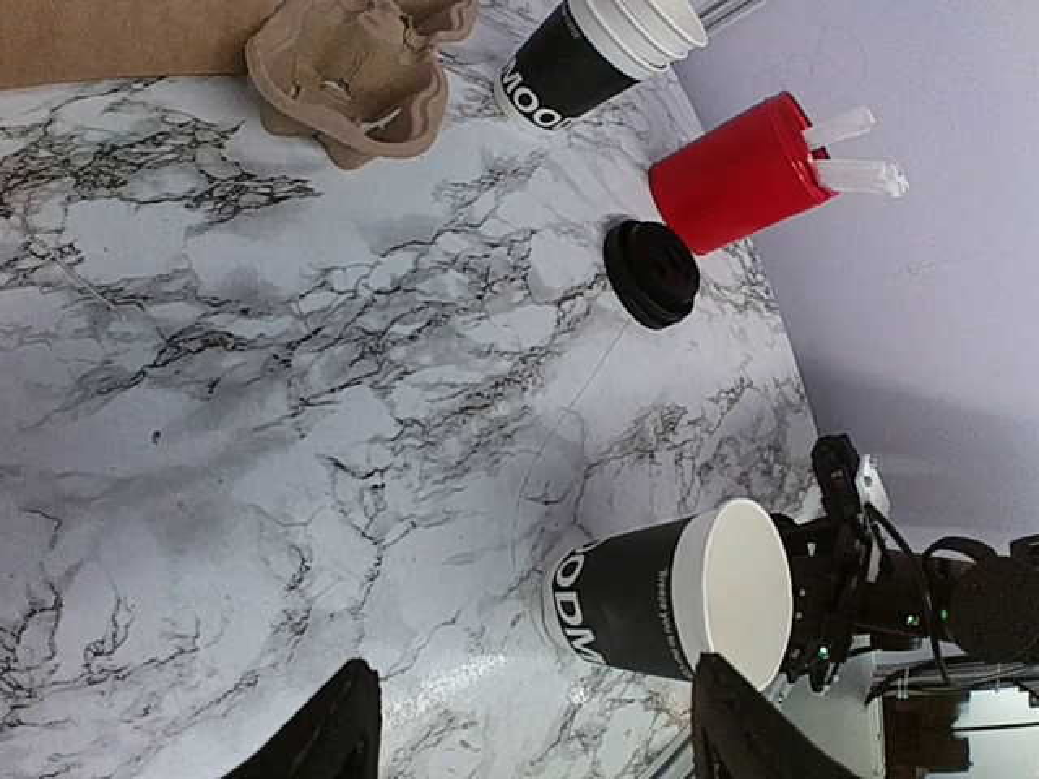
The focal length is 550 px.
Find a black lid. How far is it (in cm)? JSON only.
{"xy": [651, 268], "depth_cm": 38.9}
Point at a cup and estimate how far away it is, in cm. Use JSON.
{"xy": [651, 599], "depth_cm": 21.7}
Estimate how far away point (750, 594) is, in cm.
21.9
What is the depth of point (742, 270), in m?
0.577
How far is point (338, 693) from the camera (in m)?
0.077
